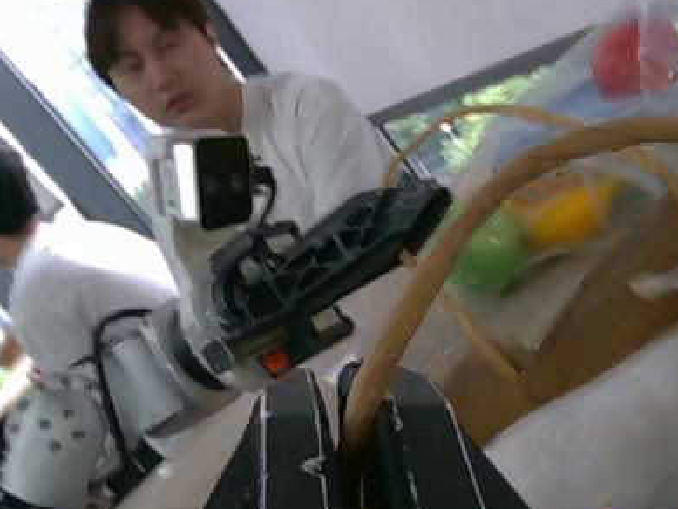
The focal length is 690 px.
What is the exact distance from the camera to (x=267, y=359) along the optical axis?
0.288 meters

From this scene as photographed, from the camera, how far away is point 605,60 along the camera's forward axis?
19.14 inches

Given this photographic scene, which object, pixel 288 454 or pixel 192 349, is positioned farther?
pixel 192 349

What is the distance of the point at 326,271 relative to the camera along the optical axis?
0.891 feet

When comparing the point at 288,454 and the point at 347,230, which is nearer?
the point at 288,454

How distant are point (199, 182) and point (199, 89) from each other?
2.298 ft

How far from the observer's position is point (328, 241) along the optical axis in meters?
0.279

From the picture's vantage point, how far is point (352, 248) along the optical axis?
267mm

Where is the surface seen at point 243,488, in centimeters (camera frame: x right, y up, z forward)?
(-1.0, -2.4, 6.7)

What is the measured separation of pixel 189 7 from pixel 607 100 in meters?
0.652

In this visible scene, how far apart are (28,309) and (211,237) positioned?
2.744 feet

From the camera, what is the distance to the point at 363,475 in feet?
0.260

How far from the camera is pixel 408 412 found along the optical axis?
78 millimetres

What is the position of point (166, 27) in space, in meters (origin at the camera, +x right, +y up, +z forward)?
(-0.231, 0.303, 0.923)

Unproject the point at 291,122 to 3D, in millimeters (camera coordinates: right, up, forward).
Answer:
(-66, 179, 960)

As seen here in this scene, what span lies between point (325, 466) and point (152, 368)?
0.293 meters

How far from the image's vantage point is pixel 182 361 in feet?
1.111

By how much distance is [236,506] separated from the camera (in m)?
0.065

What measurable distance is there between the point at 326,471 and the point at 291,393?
0.014 meters
